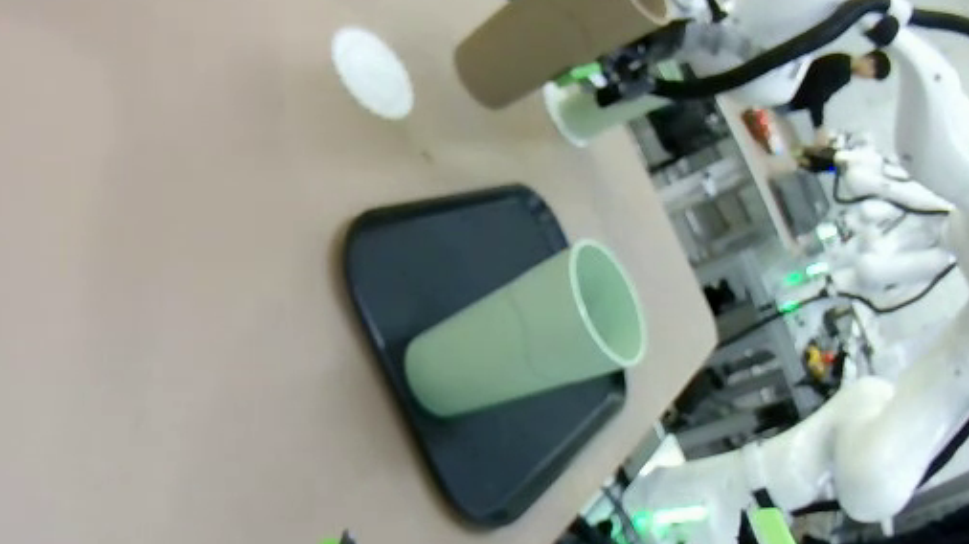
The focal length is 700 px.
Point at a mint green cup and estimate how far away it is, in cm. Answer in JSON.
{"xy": [565, 324], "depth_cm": 41.3}
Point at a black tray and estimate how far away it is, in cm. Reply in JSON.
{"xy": [420, 259], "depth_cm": 56.8}
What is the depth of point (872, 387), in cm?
85.3
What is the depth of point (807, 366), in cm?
213.5
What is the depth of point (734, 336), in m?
2.284
